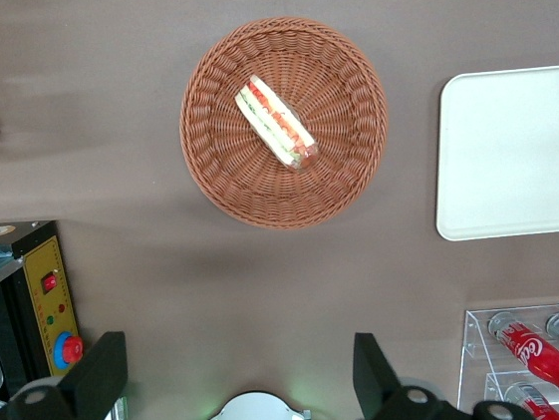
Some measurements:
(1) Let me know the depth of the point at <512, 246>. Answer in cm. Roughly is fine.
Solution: The point at <512, 246> sits about 67 cm away.
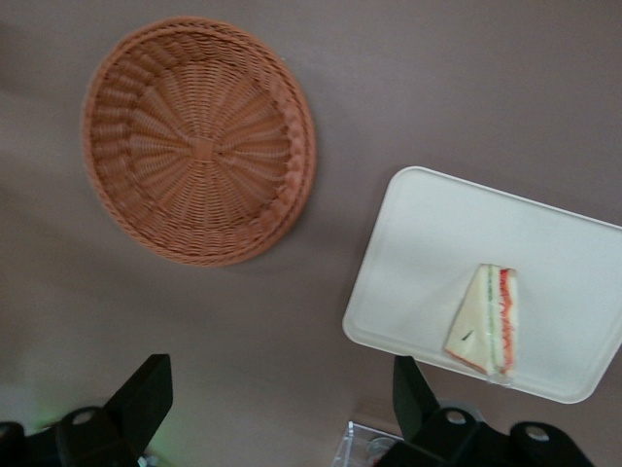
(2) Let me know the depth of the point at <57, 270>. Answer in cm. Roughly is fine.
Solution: The point at <57, 270> sits about 57 cm away.
